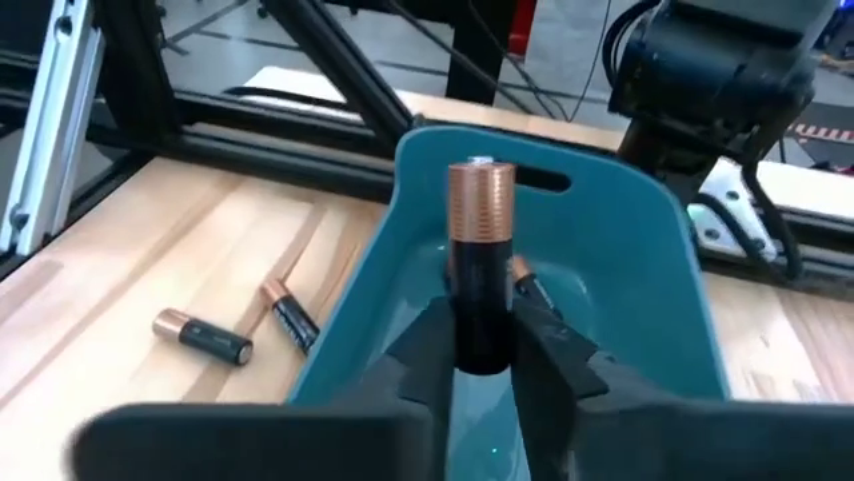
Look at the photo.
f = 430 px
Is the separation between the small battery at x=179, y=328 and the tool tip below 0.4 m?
Yes
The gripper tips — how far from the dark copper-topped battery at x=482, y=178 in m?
0.038 m
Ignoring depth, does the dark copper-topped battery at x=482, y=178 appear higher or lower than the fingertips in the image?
Higher
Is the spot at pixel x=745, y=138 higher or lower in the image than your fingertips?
Higher
